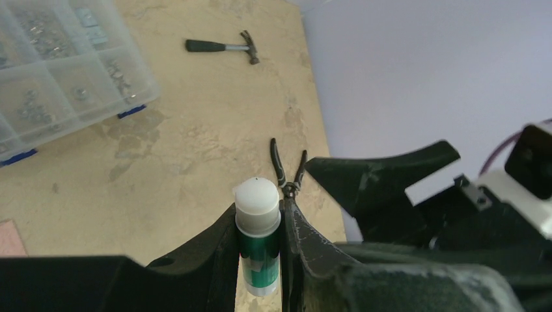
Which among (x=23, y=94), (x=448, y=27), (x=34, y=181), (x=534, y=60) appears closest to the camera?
(x=23, y=94)

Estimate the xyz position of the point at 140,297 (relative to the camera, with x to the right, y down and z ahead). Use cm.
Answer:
(-2.0, 2.0, 3.9)

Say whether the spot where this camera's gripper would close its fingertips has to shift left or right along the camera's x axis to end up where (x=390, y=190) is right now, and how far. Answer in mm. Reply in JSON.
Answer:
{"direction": "right", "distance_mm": 101}

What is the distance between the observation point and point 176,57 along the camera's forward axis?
1.403ft

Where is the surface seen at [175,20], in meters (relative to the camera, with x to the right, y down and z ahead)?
(-0.164, -0.216, 0.434)

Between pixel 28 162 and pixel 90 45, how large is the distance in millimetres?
138

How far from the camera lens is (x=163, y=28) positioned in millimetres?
416

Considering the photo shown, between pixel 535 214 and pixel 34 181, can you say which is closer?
pixel 535 214

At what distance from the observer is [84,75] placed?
29.0cm

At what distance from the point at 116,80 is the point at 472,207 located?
14.64 inches

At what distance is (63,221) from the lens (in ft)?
0.956

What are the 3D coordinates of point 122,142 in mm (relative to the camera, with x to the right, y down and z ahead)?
(-198, -21, 349)

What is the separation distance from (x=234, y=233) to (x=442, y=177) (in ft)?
2.281

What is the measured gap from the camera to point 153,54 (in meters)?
0.397

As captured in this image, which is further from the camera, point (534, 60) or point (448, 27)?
point (448, 27)

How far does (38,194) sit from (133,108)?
0.417 feet

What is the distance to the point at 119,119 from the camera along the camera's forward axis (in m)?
0.349

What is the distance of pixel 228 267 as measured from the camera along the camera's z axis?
9.5cm

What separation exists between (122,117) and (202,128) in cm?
14.1

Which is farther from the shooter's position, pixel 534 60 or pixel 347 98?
pixel 347 98

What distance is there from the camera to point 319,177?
0.223m

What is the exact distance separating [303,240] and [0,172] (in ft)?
1.033

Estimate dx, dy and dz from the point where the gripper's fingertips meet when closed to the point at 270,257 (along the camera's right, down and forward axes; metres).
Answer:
(0.003, 0.020, -0.022)

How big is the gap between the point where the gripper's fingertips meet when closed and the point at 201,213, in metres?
0.311

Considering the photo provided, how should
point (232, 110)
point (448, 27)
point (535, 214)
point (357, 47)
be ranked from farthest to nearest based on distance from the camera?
point (357, 47) → point (448, 27) → point (232, 110) → point (535, 214)

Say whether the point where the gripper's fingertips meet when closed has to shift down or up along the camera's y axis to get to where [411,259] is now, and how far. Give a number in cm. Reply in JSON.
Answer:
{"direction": "down", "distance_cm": 2.7}

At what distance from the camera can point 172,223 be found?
39.0cm
